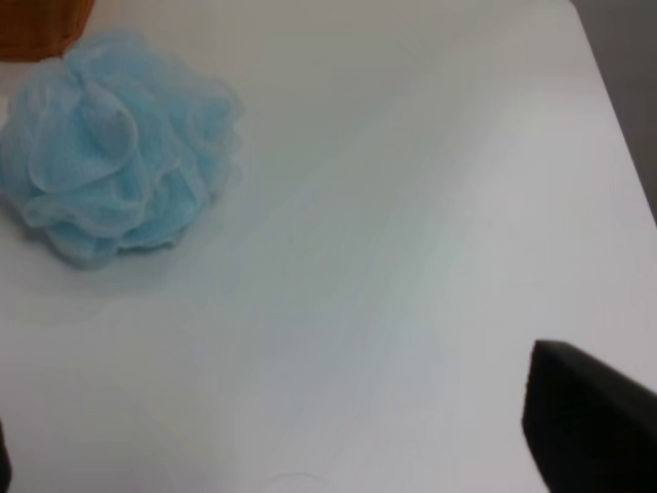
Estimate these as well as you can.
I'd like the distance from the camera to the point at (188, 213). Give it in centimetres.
33.0 centimetres, roughly.

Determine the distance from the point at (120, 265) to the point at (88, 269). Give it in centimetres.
The distance is about 1.7 centimetres.

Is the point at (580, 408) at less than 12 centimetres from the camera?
Yes.

